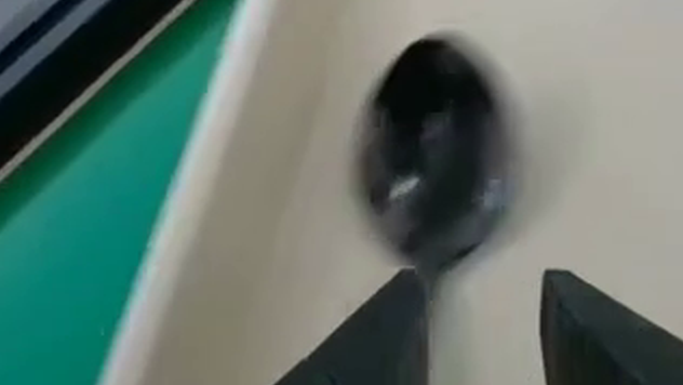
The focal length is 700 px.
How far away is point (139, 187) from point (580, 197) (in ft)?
0.40

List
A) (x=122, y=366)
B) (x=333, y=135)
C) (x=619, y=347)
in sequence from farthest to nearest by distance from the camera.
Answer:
(x=333, y=135) → (x=122, y=366) → (x=619, y=347)

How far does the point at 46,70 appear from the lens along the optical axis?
20.8cm

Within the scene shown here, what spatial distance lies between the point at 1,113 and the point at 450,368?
14.4cm

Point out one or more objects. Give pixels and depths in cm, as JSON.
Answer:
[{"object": "metal spoon", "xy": [433, 184], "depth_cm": 17.2}]

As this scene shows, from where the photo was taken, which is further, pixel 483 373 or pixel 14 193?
pixel 14 193

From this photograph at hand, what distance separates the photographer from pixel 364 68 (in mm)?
200

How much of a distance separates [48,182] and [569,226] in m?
0.15

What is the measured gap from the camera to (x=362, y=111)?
194mm

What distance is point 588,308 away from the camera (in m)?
0.09

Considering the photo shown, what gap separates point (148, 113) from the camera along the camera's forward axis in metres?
0.21

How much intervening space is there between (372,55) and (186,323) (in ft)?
0.29

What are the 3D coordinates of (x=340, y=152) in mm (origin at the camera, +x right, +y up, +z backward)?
(0, 11, -192)

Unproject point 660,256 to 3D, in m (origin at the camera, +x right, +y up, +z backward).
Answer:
(0.078, -0.016, -0.163)

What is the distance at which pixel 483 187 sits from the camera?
0.549 ft

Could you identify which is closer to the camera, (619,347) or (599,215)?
(619,347)

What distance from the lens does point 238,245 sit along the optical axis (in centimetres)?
18.0

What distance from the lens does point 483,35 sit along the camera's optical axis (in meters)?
0.20
